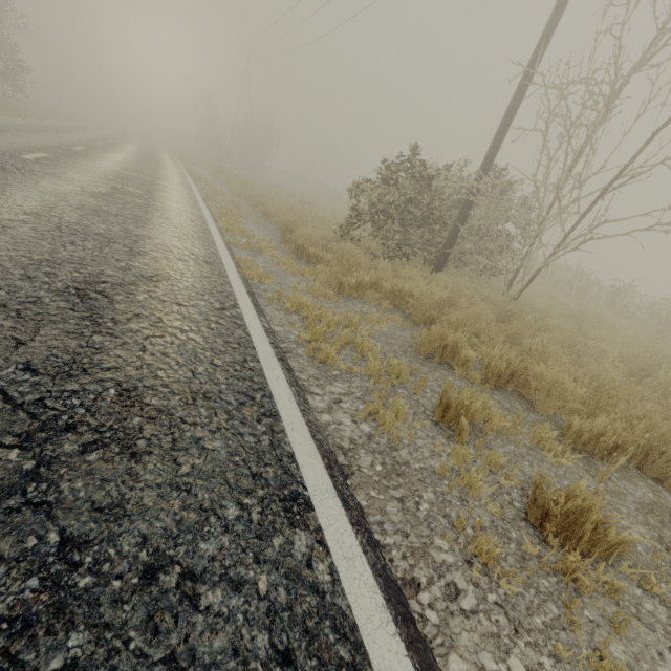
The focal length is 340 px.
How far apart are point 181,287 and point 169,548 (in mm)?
2853

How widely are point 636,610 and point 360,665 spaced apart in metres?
1.81

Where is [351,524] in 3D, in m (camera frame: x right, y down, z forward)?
(0.08, 0.96, 1.70)

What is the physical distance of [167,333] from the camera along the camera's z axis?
8.79 ft

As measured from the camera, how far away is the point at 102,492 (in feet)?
4.61

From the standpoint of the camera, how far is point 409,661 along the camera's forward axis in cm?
125

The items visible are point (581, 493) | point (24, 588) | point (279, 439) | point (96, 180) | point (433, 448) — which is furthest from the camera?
point (96, 180)

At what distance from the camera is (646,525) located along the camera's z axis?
2.60m

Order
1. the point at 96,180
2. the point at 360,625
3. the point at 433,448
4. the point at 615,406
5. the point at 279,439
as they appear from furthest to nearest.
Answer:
1. the point at 96,180
2. the point at 615,406
3. the point at 433,448
4. the point at 279,439
5. the point at 360,625

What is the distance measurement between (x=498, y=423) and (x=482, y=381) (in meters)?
1.01

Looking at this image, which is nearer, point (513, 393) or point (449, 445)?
point (449, 445)

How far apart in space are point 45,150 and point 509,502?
12727mm

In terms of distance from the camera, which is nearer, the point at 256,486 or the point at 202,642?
the point at 202,642

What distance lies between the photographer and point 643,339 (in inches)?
364

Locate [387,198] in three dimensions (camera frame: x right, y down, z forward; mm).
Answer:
(1380, -3638, 8922)

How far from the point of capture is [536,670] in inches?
58.2

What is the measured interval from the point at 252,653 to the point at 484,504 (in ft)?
5.80

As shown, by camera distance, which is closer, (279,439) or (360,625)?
(360,625)

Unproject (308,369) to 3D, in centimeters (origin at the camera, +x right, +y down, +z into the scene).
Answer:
(-25, 32, 317)

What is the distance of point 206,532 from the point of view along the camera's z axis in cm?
140

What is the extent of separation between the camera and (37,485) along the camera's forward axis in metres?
1.34

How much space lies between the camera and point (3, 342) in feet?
6.56

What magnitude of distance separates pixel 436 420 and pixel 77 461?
2.62 meters
